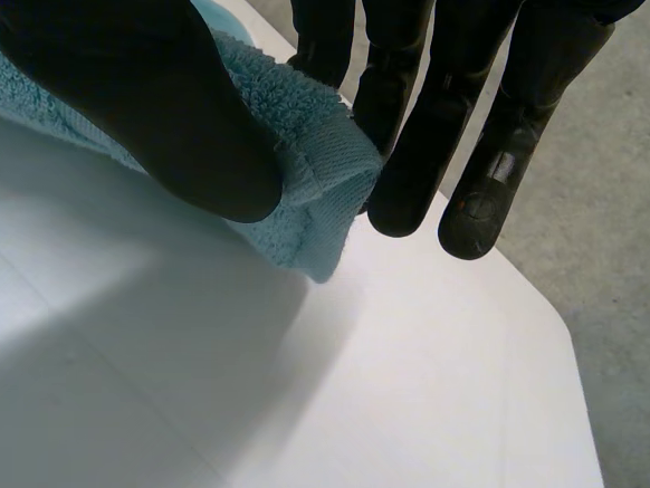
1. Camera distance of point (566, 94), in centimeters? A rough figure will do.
55
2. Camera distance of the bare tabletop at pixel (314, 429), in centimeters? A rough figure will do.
21
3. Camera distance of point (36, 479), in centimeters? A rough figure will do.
13
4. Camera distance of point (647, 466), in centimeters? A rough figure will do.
66
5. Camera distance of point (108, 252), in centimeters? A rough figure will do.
20
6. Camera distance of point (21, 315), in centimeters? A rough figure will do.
16
